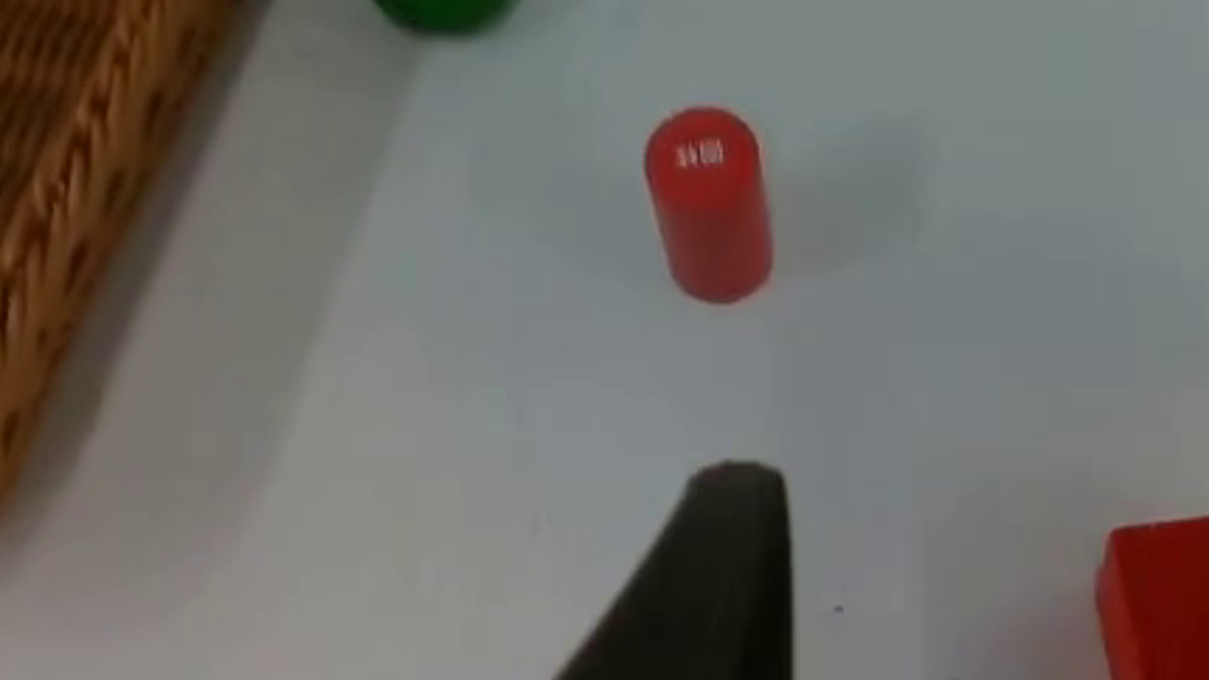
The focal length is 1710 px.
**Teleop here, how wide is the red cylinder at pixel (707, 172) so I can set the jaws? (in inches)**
1.1

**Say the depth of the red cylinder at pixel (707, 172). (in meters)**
0.426

